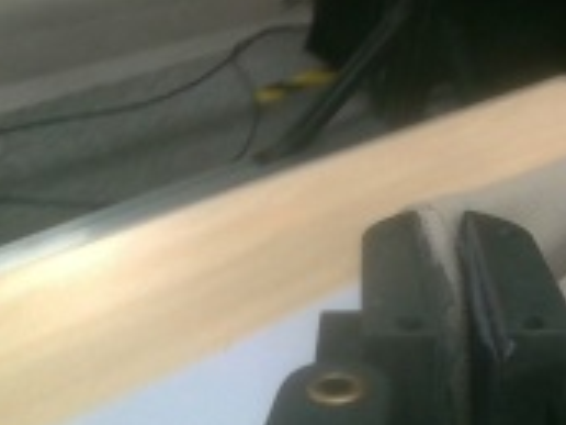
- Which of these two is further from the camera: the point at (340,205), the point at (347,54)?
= point at (347,54)
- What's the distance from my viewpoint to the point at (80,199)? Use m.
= 1.34
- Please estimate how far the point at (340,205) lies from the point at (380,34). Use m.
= 1.10
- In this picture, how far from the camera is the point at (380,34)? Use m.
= 1.45
